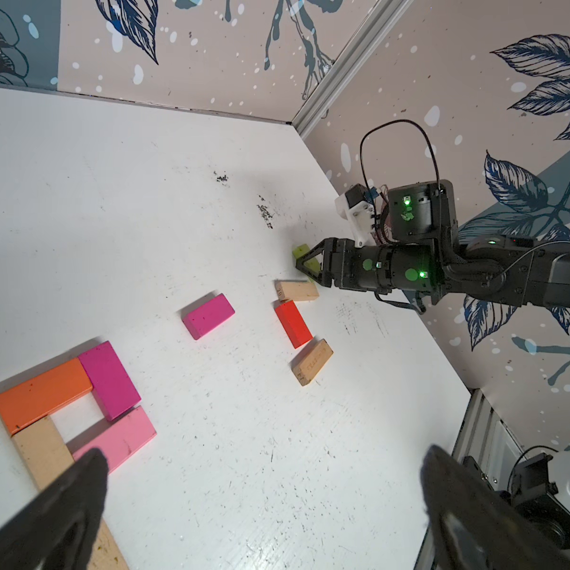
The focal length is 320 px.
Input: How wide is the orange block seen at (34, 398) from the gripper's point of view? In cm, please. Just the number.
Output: 2.9
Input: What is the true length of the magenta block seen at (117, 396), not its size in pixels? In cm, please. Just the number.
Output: 6.0
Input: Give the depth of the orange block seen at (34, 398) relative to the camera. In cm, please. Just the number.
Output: 24.5
